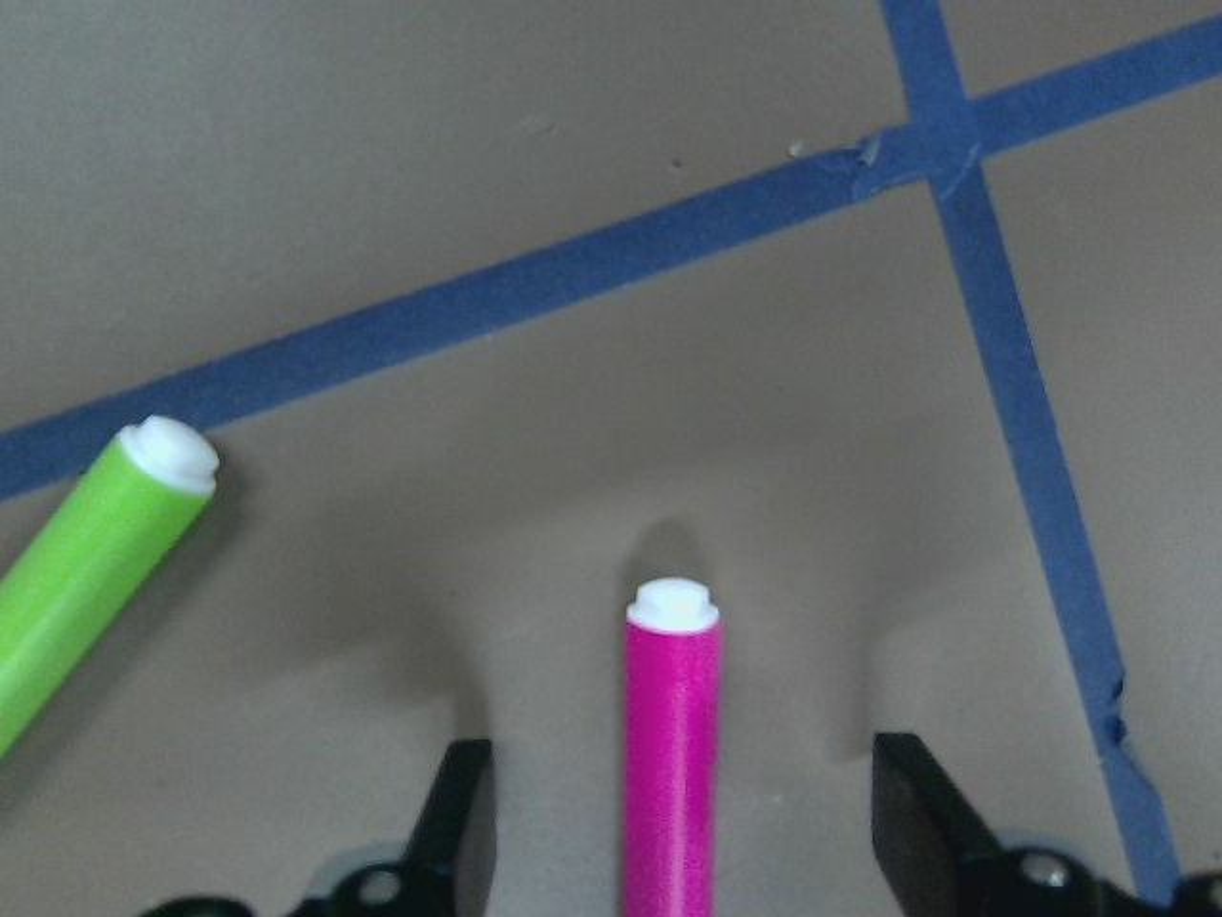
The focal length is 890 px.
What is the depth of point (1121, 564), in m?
0.16
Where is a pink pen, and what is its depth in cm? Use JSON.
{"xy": [673, 616], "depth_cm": 14.2}
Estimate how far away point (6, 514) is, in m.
0.14
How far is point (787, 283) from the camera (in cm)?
15.0
